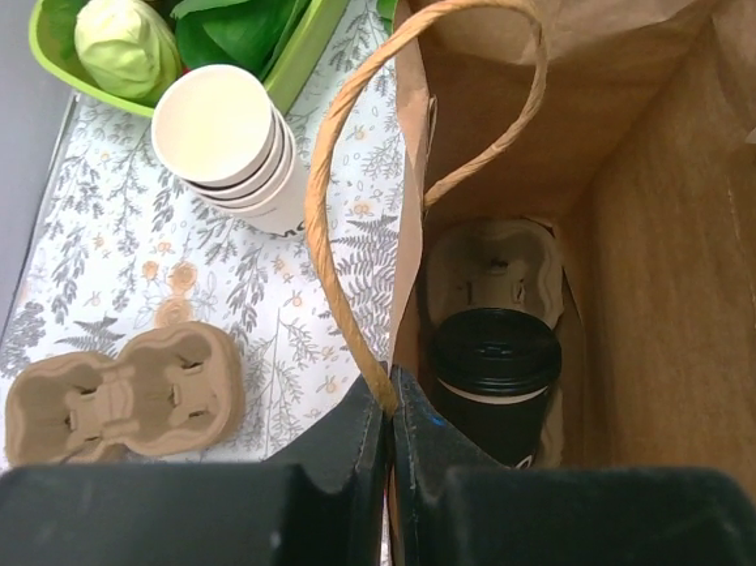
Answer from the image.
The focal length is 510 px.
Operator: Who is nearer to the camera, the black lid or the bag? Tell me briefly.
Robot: The nearer one is the bag.
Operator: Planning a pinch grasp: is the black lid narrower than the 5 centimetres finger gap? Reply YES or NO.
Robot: NO
